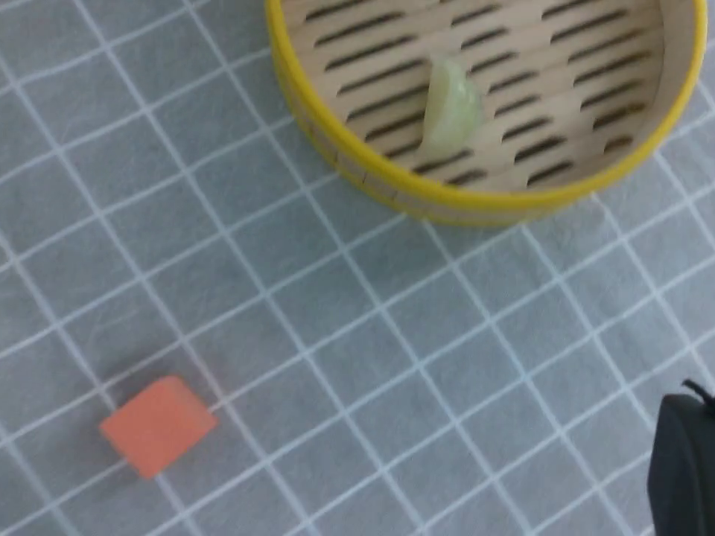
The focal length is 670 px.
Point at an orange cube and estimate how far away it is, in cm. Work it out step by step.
Location: (154, 429)
Endpoints: (135, 396), (182, 454)
Apparent size = sqrt((182 - 135)^2 + (454 - 396)^2) = 75 px
Real size: about 3.5 cm
Distance = focal length * real size / apparent size = 670 * 3.5 / 75 = 31.3 cm
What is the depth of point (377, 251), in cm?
37.2
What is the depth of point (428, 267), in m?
0.377
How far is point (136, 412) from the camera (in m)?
0.315
